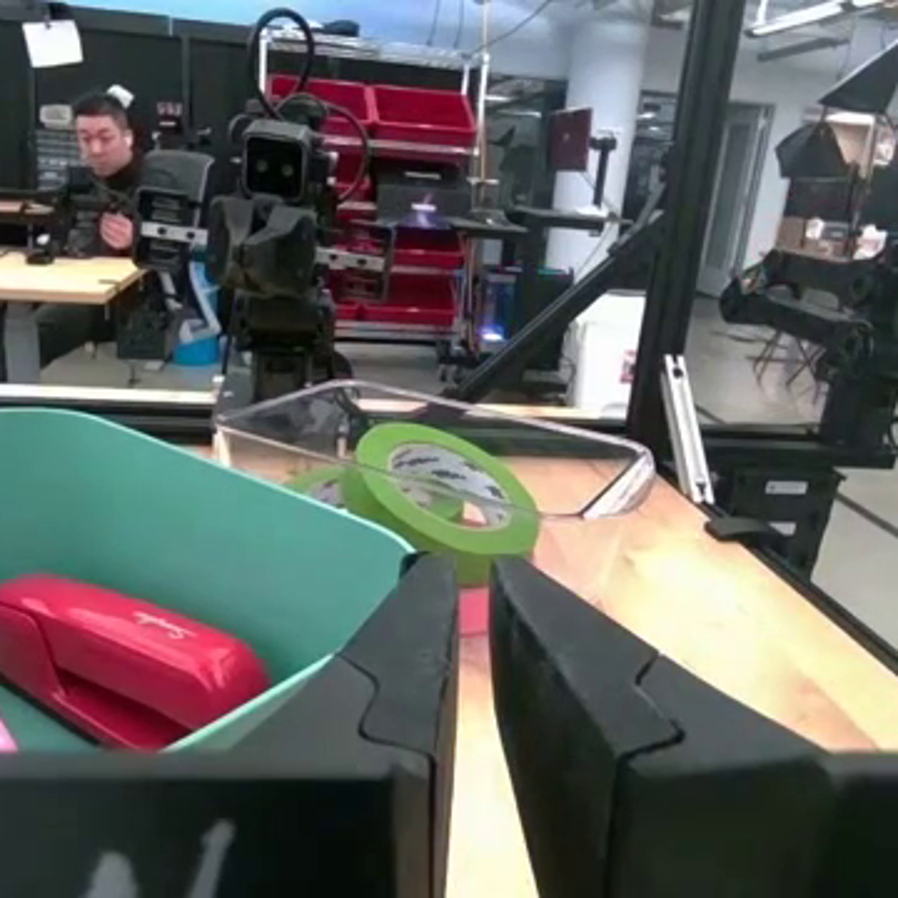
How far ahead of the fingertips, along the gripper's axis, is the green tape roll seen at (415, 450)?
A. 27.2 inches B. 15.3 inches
B

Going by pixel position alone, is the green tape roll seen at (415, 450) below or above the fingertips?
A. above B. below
A

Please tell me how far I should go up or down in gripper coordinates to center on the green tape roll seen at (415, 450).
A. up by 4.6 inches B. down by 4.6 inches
B

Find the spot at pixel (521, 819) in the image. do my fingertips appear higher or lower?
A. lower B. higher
B

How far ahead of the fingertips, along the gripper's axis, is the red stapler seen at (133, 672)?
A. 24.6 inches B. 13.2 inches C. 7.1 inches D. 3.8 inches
C

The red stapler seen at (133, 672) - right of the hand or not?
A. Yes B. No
B

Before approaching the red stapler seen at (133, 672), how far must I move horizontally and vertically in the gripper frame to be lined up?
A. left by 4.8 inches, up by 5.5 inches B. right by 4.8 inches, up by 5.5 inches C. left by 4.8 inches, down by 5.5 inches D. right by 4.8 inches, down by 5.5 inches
C

